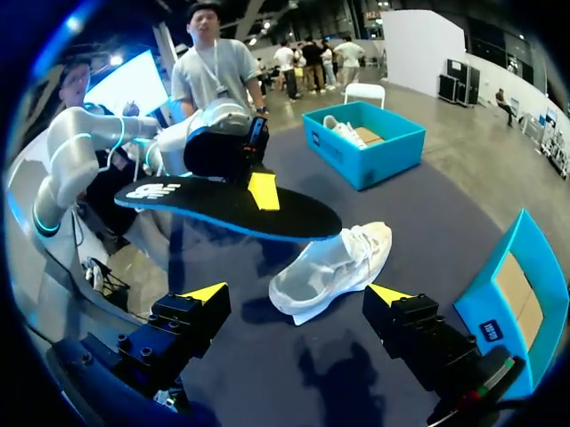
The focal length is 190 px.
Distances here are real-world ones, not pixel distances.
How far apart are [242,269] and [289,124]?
117.94 inches

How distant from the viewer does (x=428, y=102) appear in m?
2.990

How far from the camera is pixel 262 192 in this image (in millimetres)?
179

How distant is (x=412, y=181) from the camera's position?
1.694 feet

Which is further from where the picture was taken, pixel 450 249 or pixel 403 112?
pixel 403 112

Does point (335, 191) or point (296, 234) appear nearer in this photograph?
point (296, 234)

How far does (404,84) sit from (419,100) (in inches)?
64.92

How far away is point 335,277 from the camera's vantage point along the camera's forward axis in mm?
282

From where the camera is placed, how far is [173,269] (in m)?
0.482

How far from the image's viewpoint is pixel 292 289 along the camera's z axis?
30.7cm

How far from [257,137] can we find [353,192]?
385mm

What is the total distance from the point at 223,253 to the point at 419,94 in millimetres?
5772

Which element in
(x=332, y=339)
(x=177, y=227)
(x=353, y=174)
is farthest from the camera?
(x=177, y=227)

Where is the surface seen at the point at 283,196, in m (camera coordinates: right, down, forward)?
(-0.015, -0.025, 0.207)

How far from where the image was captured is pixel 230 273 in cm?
44.1

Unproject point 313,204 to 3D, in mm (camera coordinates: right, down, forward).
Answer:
(19, -17, 220)

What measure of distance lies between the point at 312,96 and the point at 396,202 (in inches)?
182.23

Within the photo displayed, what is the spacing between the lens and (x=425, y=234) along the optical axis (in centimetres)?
39.6

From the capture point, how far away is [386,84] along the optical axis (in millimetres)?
4319

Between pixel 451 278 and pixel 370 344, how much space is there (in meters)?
0.239

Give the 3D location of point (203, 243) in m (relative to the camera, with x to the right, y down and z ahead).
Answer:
(-0.290, 0.076, 0.524)

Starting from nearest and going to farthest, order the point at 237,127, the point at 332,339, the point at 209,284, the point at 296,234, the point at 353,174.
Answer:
1. the point at 296,234
2. the point at 237,127
3. the point at 332,339
4. the point at 209,284
5. the point at 353,174

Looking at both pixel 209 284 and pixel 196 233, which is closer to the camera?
pixel 209 284
